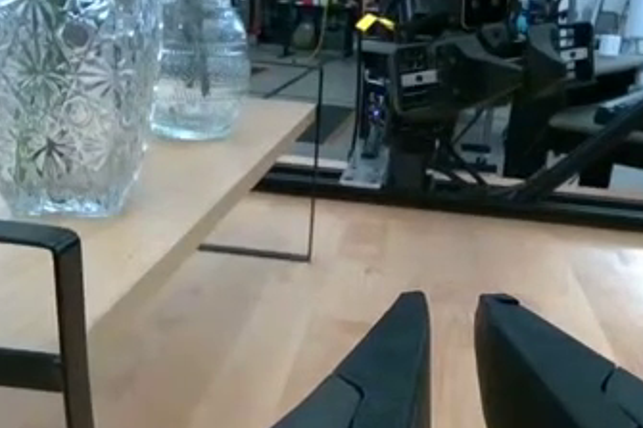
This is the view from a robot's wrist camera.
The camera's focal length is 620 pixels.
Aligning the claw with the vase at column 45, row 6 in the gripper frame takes 129 mm left and 46 mm up.
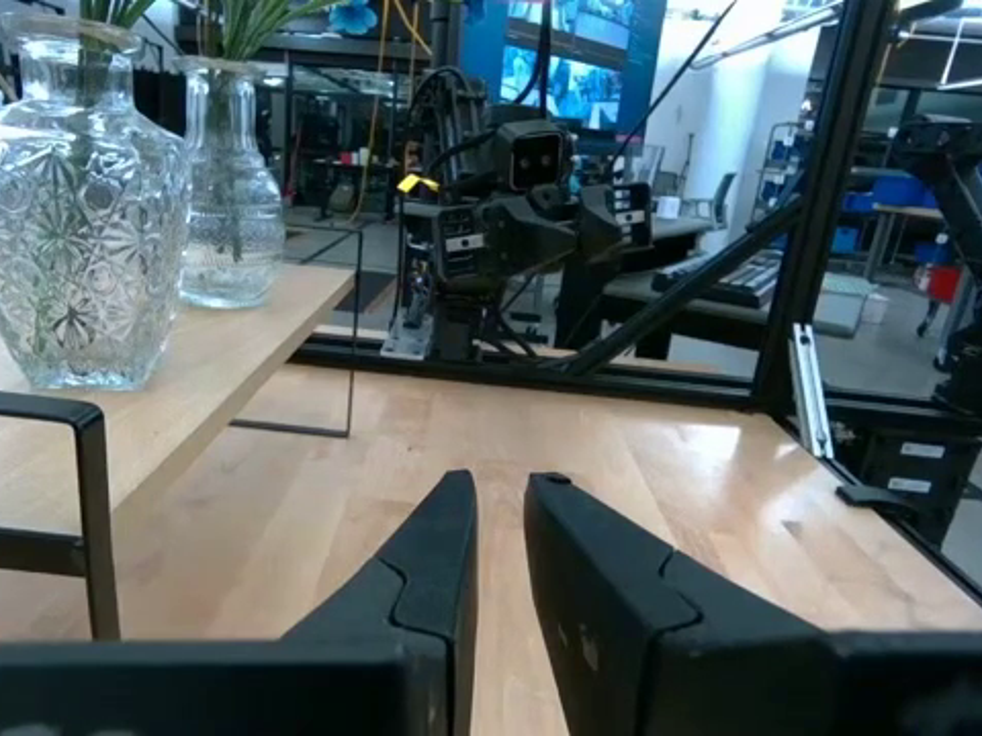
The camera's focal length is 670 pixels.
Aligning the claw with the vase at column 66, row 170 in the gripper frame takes 129 mm left and 45 mm up.
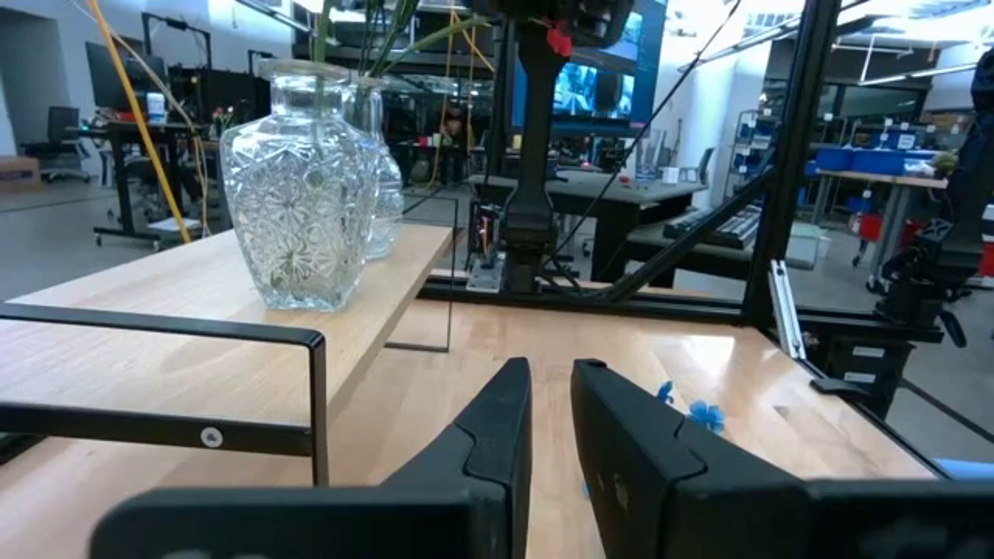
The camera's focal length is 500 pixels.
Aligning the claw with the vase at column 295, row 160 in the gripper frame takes 111 mm left and 29 mm up.
